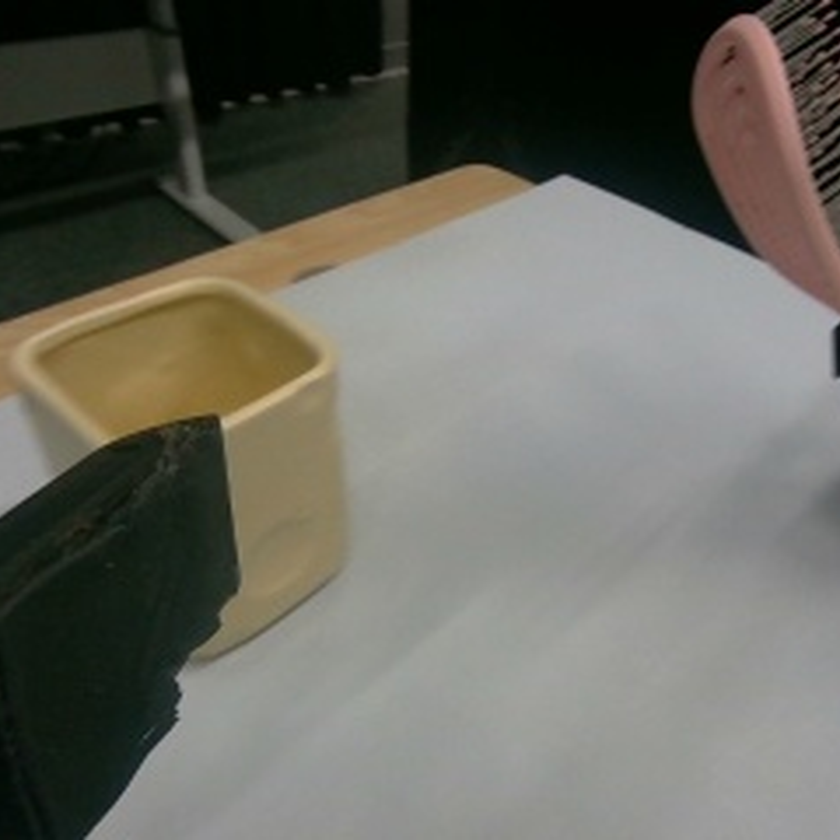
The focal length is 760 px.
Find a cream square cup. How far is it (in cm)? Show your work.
Location: (194, 351)
Endpoints: (116, 301), (323, 583)
Span in the image = sqrt((323 - 116)**2 + (583 - 301)**2) = 350 px
Actual span ~ 12.9 cm
Depth = focal length * actual span / span in the image = 760 * 12.9 / 350 = 28.0 cm
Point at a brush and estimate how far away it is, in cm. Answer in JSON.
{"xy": [775, 96], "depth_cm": 21.6}
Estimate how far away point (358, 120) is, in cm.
228.5
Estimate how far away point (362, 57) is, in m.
2.397
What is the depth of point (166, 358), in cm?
28.8
